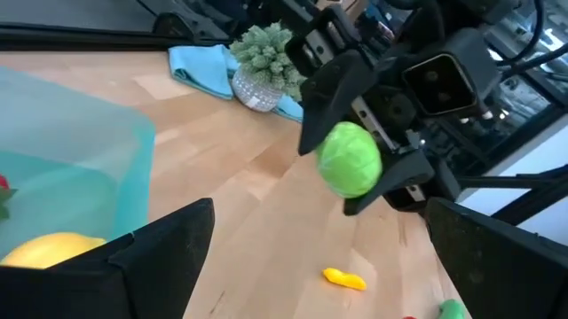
Only counting the approach direction, the green ball @ (350, 165) is forward of the fingertip plane by 2.8 inches.
To grasp the green ball @ (350, 165), the jaws have to slide right.
